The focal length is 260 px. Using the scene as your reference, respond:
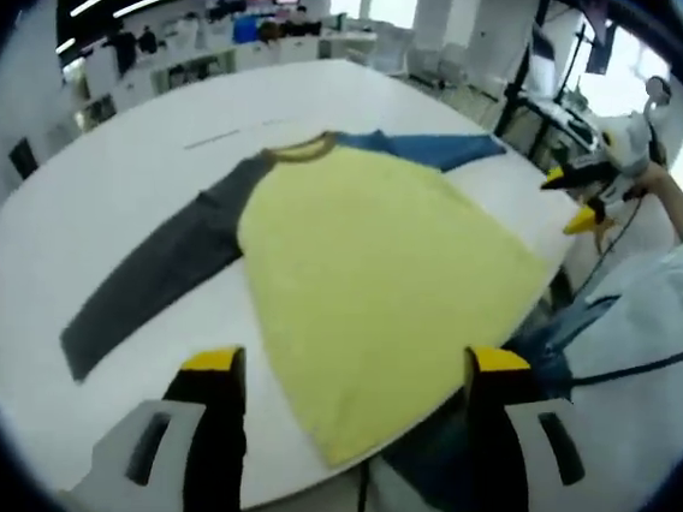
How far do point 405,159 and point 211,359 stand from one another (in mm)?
427

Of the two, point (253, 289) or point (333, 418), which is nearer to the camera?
point (333, 418)

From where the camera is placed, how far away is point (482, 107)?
303.7 cm

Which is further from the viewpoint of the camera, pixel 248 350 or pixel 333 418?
pixel 248 350

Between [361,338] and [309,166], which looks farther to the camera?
[309,166]

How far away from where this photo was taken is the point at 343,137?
17.62 inches

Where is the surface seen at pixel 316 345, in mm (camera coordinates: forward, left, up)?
(228, 23, -84)

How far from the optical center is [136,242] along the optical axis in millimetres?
278

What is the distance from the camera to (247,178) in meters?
0.363

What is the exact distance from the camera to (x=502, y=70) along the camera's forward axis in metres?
2.866

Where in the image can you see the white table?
(102,177)

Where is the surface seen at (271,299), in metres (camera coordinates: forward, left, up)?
(0.252, 0.072, -0.045)

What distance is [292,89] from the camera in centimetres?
63.7

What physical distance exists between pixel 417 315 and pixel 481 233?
0.565 ft

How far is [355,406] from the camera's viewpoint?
0.640ft

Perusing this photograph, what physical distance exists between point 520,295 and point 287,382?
290 millimetres

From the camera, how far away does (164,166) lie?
385 millimetres

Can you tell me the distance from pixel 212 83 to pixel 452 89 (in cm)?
380.7
